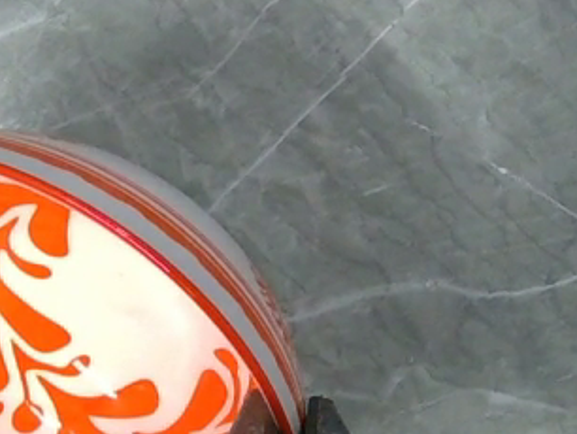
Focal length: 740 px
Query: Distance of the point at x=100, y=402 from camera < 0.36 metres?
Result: Yes
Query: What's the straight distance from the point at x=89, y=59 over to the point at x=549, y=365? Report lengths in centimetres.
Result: 14.1
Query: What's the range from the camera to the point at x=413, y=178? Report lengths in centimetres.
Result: 18.4
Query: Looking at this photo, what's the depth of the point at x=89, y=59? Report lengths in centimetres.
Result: 18.5
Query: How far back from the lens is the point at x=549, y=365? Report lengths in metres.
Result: 0.192
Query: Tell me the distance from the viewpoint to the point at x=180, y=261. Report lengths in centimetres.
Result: 12.1
